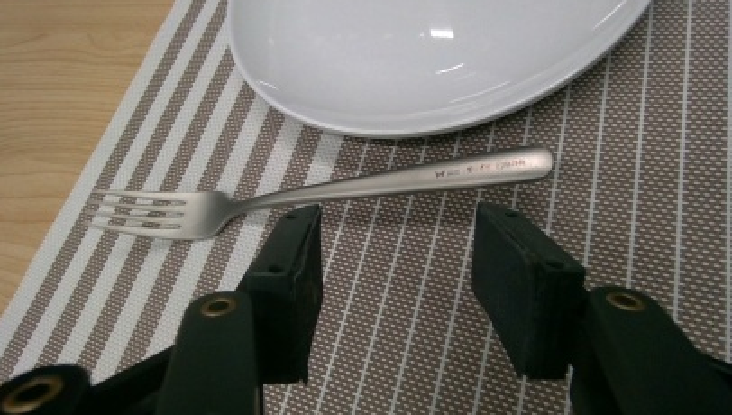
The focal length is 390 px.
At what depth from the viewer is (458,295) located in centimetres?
13.7

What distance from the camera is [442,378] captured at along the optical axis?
0.422 ft

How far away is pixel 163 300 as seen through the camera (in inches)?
6.76

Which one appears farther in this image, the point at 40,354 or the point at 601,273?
the point at 40,354

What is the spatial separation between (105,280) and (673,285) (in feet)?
0.750

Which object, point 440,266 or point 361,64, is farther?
point 361,64

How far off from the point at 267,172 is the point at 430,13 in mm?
107

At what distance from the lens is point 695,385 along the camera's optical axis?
4.9 cm

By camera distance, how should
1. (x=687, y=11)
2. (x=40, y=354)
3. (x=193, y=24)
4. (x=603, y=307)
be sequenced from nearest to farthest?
(x=603, y=307) < (x=687, y=11) < (x=40, y=354) < (x=193, y=24)

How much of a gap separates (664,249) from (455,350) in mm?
74

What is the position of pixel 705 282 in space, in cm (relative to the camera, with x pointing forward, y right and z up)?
(11.8, 10.3, -2.3)

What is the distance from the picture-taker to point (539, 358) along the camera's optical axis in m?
0.073

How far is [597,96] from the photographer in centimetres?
14.9

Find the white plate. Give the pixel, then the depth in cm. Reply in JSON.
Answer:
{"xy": [419, 53], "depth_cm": 17.8}

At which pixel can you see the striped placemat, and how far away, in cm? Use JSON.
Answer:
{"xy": [619, 172], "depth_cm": 13.6}

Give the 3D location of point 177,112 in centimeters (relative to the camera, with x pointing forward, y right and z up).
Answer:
(21.4, -10.3, 5.2)

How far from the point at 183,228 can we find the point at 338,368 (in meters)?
0.096

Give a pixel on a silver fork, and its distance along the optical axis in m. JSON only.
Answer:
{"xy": [347, 192], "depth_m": 0.153}

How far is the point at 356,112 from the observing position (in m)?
0.167

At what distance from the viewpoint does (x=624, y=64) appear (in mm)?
150
